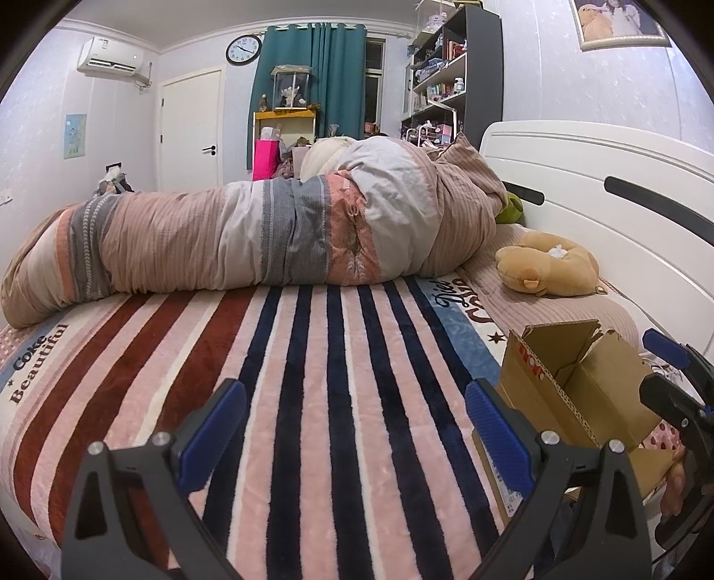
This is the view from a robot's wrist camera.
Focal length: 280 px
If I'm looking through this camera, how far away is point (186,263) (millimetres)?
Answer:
Point (186,263) sits about 519 mm away.
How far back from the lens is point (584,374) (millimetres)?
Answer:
Its depth is about 254 mm.
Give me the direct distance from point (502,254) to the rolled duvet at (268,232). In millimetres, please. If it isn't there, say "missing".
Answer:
Around 542 mm.
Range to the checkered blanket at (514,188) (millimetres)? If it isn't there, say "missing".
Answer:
missing
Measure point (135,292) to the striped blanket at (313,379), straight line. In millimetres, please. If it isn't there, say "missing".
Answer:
Close to 541 mm.
